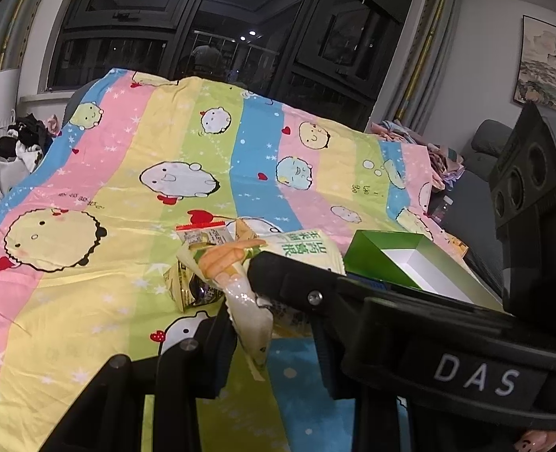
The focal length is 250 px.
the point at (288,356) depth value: 19.8cm
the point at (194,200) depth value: 39.6cm
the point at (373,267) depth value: 28.5cm
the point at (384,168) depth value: 69.9cm
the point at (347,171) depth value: 67.2cm
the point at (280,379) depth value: 17.4cm
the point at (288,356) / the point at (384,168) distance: 66.7cm
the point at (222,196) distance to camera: 44.2cm
